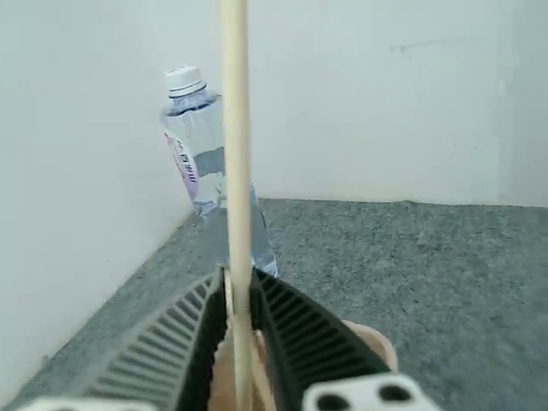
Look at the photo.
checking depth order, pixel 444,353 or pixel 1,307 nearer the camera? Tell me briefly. Pretty sure it's pixel 444,353.
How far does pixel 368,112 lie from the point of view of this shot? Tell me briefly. 485 mm.
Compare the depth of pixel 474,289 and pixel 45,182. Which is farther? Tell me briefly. Pixel 45,182, it's more distant.
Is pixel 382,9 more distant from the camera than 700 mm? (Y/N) N
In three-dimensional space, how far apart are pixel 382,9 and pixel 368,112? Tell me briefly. approx 115 mm
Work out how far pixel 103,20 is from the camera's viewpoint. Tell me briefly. Pixel 103,20 sits about 488 mm away.
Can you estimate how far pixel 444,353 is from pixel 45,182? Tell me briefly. Just about 421 mm.
